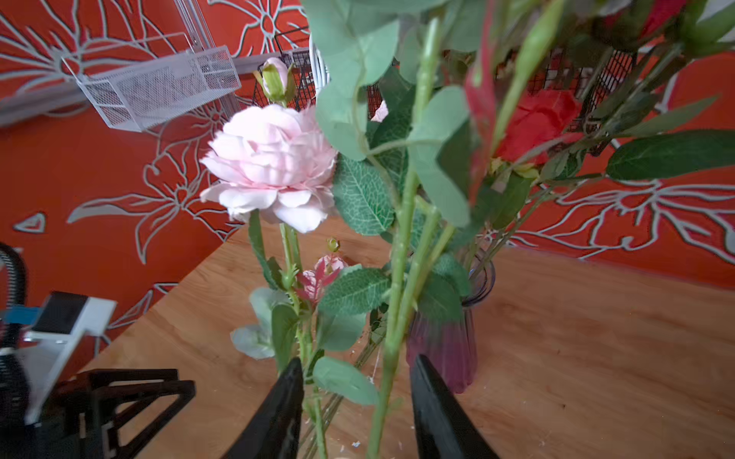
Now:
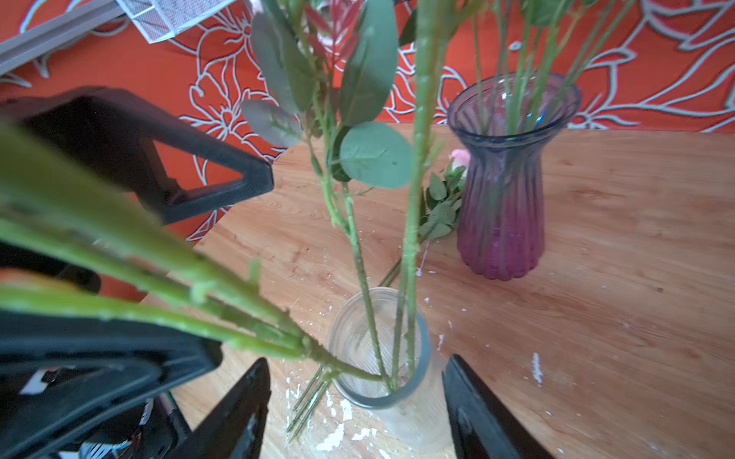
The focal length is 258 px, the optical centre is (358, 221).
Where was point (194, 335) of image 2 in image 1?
moved
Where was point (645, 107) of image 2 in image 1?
[541, 236]
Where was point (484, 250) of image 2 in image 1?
hidden
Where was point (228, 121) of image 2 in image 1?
[181, 199]
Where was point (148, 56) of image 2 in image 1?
[105, 138]
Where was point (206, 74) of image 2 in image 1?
[165, 154]
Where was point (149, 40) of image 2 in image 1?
[109, 125]
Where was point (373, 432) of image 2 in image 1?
out of view
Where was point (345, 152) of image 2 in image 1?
[318, 371]
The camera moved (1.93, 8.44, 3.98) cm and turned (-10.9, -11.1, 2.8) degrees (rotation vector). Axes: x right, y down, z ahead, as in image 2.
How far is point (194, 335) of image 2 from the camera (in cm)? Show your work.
Same point in image 1: it moved, so can't triangulate
Depth by eye ≈ 6.2 cm
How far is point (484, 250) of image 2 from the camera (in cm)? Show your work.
Same point in image 1: hidden, so can't triangulate
Depth by eye ≈ 32.3 cm
